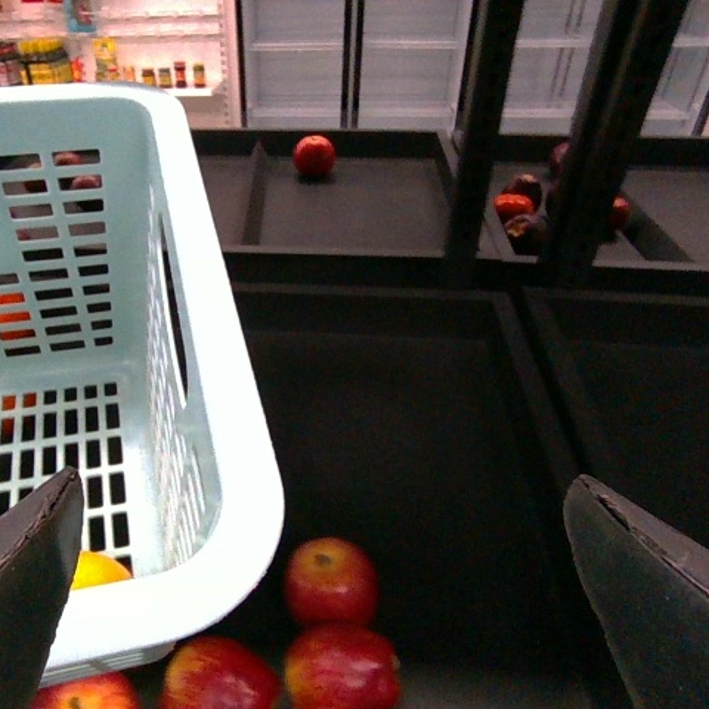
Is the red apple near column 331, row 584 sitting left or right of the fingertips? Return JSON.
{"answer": "right"}
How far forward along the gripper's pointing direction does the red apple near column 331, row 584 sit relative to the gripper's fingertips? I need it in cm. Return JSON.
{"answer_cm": 22.3}
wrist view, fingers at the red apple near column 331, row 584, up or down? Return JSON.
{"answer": "down"}
